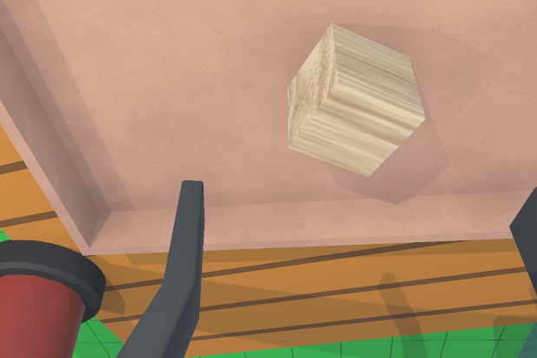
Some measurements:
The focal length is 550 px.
Compute the distance from the fingertips to the tray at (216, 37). [cm] Format: JSON
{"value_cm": 13}
On which side, left or right, of the fingers is the point at (422, 218)? Format: JSON
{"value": "right"}
how far the cube from gripper fingers
[cm] Format: JSON
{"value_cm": 8}
